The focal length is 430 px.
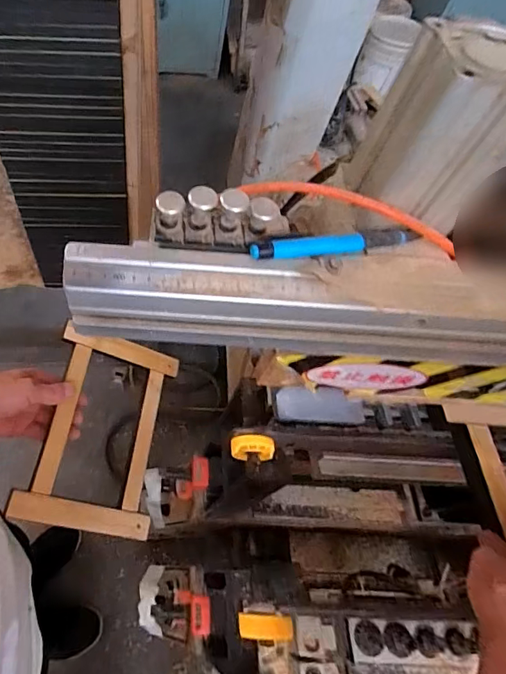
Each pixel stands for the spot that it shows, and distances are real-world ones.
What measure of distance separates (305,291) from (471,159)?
4.86 inches

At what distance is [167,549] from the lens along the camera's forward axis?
4.409 ft

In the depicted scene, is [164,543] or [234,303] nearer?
[234,303]

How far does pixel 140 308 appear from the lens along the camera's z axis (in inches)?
11.70

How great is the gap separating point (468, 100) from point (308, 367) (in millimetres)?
230

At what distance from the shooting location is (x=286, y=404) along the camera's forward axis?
0.535 m

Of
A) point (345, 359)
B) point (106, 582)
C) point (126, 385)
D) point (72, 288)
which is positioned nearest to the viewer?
point (72, 288)

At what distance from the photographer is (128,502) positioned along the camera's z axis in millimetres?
569

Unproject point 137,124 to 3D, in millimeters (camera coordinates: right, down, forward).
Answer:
(-162, -299, 543)

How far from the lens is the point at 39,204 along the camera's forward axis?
643 mm

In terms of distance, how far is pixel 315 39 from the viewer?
68.2 cm

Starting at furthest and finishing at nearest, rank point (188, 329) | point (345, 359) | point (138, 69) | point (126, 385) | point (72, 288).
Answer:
1. point (126, 385)
2. point (138, 69)
3. point (345, 359)
4. point (188, 329)
5. point (72, 288)

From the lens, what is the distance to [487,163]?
0.276 m

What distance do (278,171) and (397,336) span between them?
2.307ft

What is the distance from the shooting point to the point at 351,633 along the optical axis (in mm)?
570

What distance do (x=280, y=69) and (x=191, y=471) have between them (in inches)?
30.56

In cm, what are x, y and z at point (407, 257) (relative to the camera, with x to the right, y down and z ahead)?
(10.3, -6.0, 32.3)

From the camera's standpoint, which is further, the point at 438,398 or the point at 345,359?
the point at 438,398

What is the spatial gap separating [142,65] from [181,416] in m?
1.249

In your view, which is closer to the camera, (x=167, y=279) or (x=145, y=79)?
(x=167, y=279)

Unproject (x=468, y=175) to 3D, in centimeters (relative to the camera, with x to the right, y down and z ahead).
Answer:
(12.8, -10.3, 28.3)

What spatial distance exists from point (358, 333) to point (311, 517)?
0.738 meters

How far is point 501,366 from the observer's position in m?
0.417
